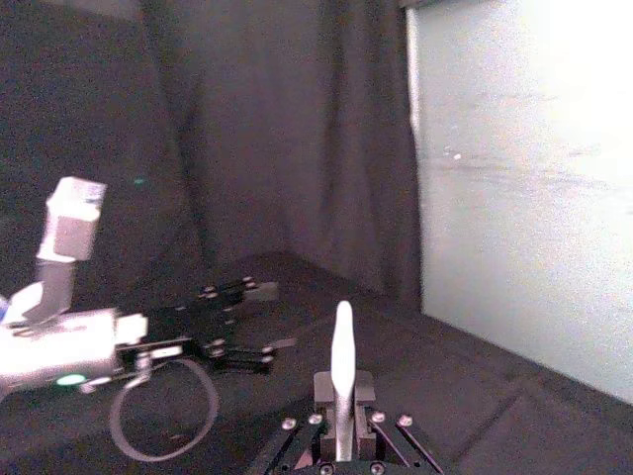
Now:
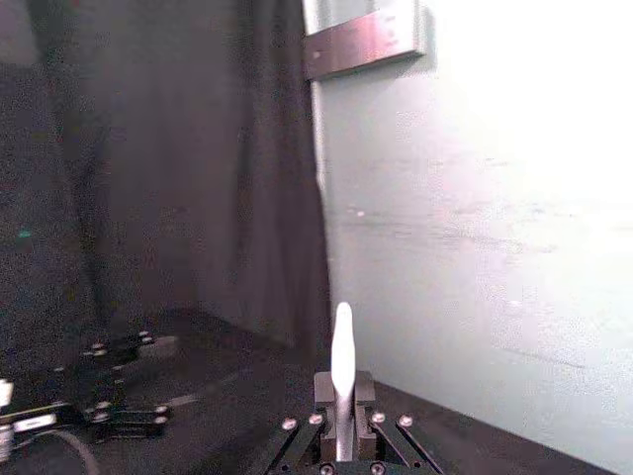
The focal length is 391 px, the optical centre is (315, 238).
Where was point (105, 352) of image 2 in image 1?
[216, 295]
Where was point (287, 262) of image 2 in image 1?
[376, 207]
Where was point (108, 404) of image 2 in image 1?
[222, 341]
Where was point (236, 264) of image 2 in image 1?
[326, 209]
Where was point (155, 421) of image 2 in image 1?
[263, 359]
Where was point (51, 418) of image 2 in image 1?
[179, 349]
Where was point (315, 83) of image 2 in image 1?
[410, 11]
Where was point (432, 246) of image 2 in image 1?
[538, 193]
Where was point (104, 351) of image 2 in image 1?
[215, 294]
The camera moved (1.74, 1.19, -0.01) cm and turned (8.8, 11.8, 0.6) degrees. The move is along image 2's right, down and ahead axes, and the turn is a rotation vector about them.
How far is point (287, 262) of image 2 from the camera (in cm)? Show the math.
In image 1: (376, 207)
Lens distortion: small
With the camera's turn undone = (376, 207) rotated by (-8.8, -11.8, -0.6) degrees = (295, 267)
Disparity in x = 295 - 287 = 8 px, too small to triangulate
Estimated depth ≈ 90.0 cm
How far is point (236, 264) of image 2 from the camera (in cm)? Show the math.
In image 1: (326, 209)
Lens distortion: small
With the camera's turn undone = (326, 209) rotated by (-8.8, -11.8, -0.6) degrees = (245, 270)
Disparity in x = 245 - 236 = 9 px, too small to triangulate
Estimated depth ≈ 86.7 cm
